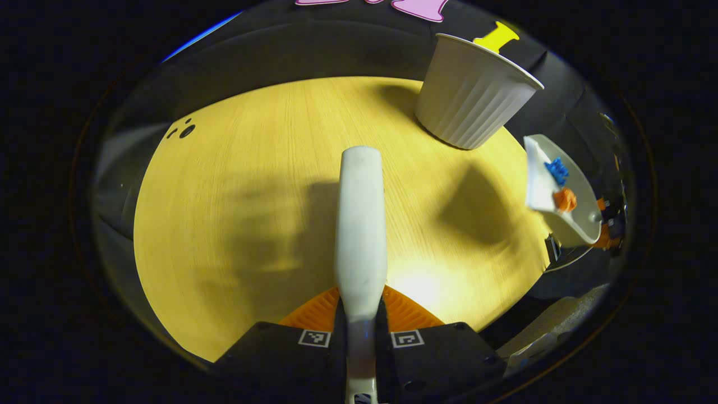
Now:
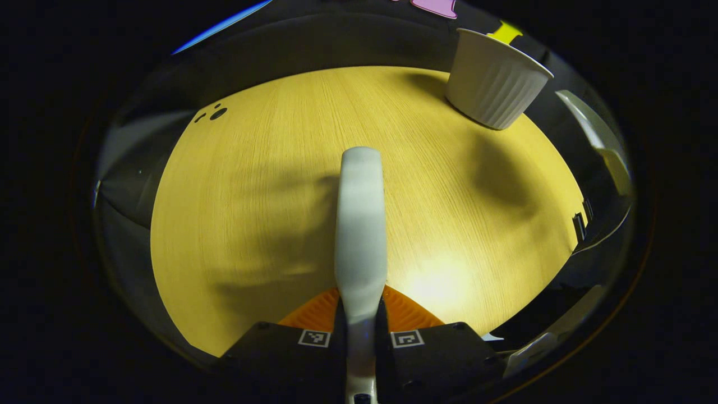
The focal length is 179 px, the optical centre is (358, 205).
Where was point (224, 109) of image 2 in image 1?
[193, 125]
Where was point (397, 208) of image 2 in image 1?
hidden
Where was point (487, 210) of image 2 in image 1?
[439, 241]
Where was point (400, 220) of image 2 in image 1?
hidden
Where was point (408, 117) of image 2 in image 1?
[366, 139]
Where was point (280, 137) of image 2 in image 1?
[238, 163]
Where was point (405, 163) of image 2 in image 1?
hidden
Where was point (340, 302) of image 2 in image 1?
on the gripper
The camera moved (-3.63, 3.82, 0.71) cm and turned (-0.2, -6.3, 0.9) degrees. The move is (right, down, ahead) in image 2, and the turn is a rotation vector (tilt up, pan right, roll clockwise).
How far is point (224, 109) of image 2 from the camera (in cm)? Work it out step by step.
Match in image 1: (193, 125)
Lens distortion: too large to triangulate
Depth ≈ 23.3 cm
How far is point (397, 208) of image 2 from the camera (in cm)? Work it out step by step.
Match in image 1: hidden, so can't triangulate
Depth ≈ 16.8 cm
